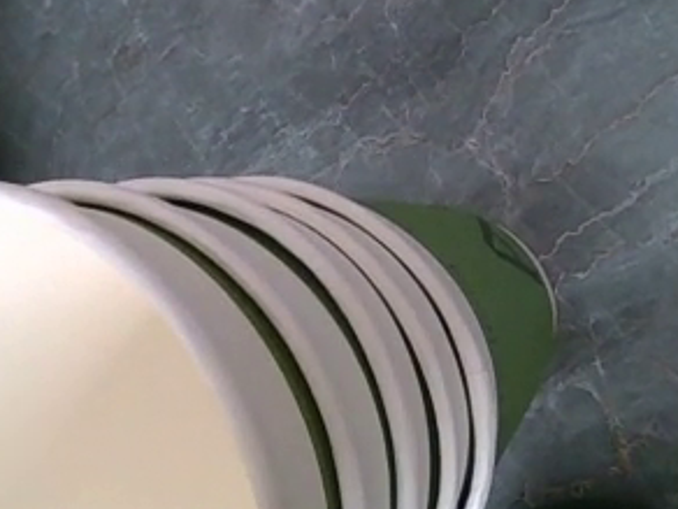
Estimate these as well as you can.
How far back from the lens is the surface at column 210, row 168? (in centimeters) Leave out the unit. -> 30
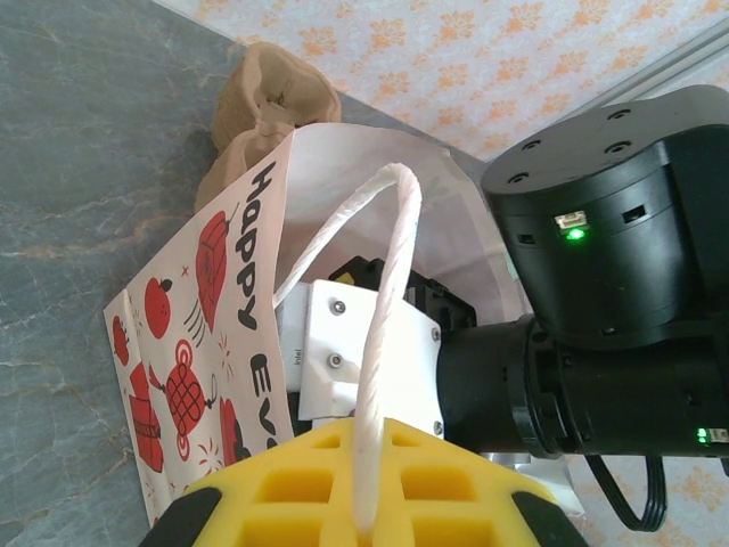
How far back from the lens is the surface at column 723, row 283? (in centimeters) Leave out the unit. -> 12
